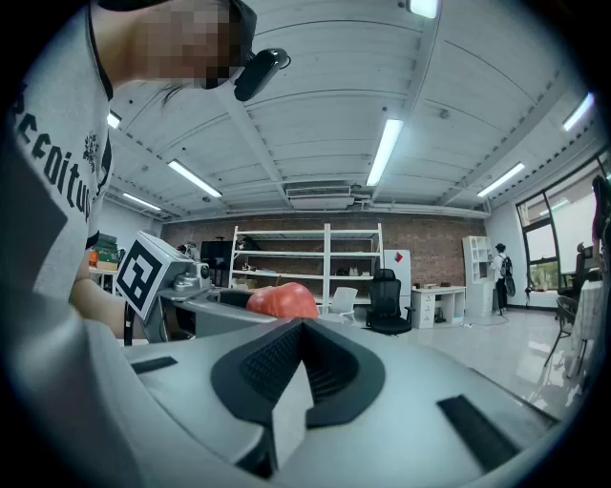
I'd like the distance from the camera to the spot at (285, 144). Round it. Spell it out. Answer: One hundred thirty-nine centimetres.
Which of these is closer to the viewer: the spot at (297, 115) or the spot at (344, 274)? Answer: The spot at (297, 115).
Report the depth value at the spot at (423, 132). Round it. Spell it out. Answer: One hundred one centimetres.
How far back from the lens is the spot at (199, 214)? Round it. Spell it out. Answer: Two hundred ninety-nine centimetres.
